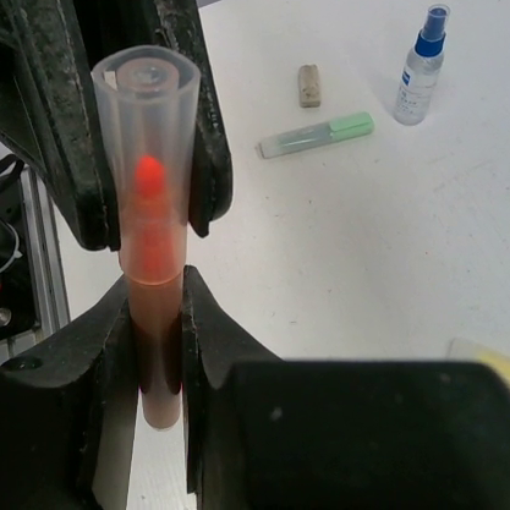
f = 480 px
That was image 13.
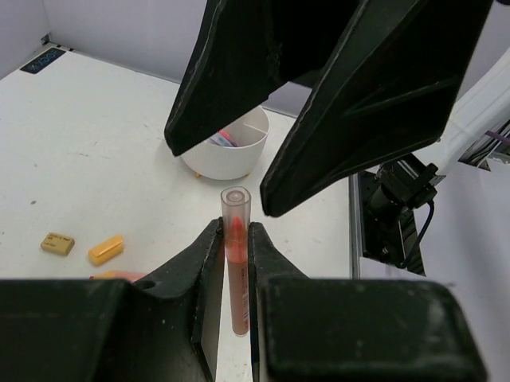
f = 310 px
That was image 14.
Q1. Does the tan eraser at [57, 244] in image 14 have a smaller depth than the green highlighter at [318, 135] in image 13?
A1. Yes.

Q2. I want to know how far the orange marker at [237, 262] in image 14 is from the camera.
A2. ~14.9 cm.

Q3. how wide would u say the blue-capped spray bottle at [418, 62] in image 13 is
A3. ~3.0 cm.

